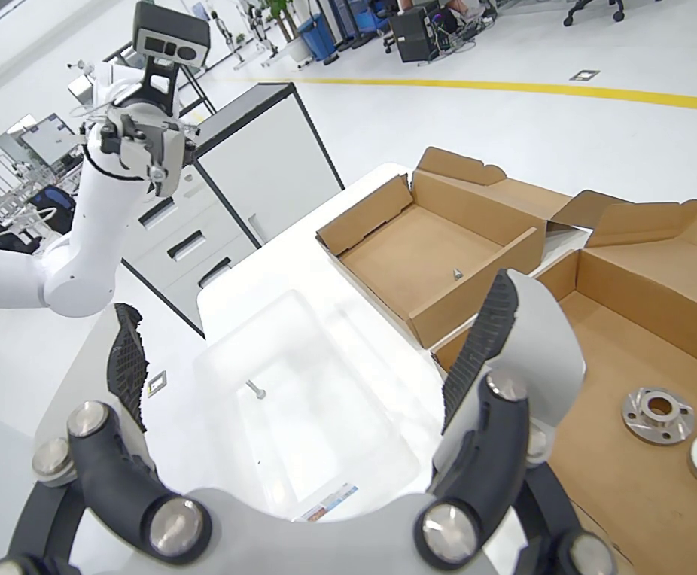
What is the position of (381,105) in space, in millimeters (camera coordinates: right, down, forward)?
(270, -1614, 3173)

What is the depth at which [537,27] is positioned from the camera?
292.0 centimetres

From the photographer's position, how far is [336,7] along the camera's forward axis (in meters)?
4.338

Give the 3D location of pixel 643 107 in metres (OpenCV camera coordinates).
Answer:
(1.449, -0.884, 1.761)

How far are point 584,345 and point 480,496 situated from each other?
434 mm

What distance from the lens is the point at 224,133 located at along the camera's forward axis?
1.012m

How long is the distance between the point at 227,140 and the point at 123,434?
1.108 m

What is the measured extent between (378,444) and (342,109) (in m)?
3.664

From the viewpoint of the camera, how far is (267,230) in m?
1.249

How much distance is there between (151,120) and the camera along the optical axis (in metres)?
0.341

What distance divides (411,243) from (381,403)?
1.019 feet

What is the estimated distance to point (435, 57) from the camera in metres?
3.411

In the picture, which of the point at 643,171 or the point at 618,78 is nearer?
the point at 643,171

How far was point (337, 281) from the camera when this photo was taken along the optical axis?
678 millimetres

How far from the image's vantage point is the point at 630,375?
1.249 ft

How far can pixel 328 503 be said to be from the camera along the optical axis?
1.362 feet

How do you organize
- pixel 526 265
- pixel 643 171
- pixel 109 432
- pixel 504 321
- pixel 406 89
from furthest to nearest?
pixel 406 89, pixel 643 171, pixel 526 265, pixel 504 321, pixel 109 432

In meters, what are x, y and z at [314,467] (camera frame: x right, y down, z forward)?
(-0.047, 0.227, 0.452)

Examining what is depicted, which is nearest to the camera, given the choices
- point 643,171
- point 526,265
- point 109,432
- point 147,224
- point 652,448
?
point 109,432

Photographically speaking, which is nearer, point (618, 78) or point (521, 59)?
point (618, 78)

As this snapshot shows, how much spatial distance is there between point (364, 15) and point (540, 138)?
3570 mm

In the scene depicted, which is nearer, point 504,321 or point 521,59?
point 504,321

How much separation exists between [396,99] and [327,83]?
63.81 inches
